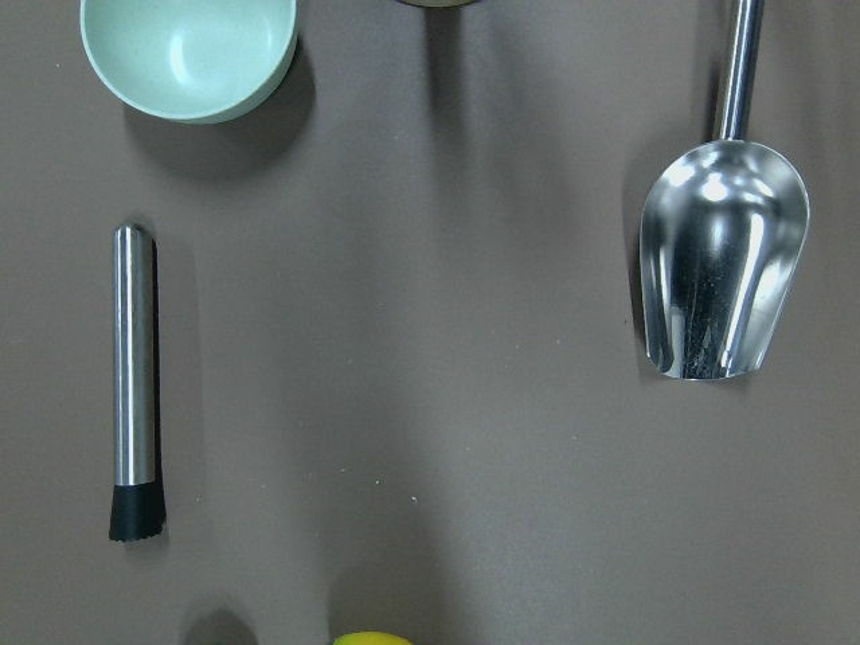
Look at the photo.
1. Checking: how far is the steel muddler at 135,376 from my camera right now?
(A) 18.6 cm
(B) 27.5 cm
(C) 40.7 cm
(C) 40.7 cm
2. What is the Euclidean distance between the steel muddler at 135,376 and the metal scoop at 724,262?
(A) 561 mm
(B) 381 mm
(B) 381 mm
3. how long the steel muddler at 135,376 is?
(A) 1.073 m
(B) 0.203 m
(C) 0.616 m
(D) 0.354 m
(B) 0.203 m
